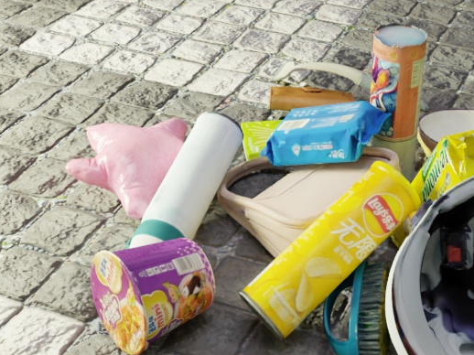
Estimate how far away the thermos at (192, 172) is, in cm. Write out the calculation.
Edges: (220, 114), (153, 243)
Physical span parallel to the image plane ≈ 17.9 cm
Span in pixels = √((220 - 153)² + (243 - 114)²) = 145 px
Focal length ≈ 840 px
Distance = focal length × physical span / span in pixels = 840 × 17.9 / 145 = 103.7 cm
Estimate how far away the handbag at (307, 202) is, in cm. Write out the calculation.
Edges: (261, 245), (392, 151)
Physical span parallel to the image plane ≈ 20.5 cm
Span in pixels = √((392 - 261)² + (245 - 151)²) = 161 px
Distance = focal length × physical span / span in pixels = 840 × 20.5 / 161 = 107.0 cm
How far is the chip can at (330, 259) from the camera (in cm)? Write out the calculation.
Edges: (260, 317), (404, 176)
Physical span parallel to the image plane ≈ 21.8 cm
Span in pixels = √((404 - 260)² + (317 - 176)²) = 202 px
Distance = focal length × physical span / span in pixels = 840 × 21.8 / 202 = 90.7 cm
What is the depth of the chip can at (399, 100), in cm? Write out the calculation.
Edges: (419, 28), (405, 176)
Physical span parallel to the image plane ≈ 19.6 cm
Span in pixels = √((419 - 405)² + (176 - 28)²) = 149 px
Distance = focal length × physical span / span in pixels = 840 × 19.6 / 149 = 110.5 cm
